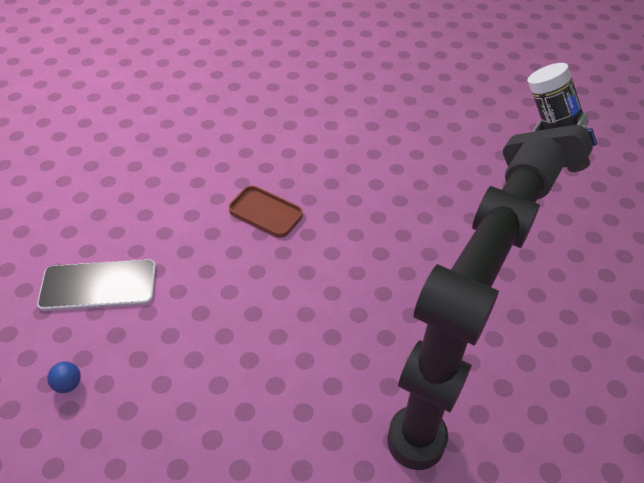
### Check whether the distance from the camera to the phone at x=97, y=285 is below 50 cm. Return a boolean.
False

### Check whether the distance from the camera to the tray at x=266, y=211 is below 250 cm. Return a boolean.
True

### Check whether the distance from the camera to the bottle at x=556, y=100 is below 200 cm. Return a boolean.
True

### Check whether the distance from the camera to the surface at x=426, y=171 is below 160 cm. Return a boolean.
True

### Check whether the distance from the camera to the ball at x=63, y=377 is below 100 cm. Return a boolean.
True

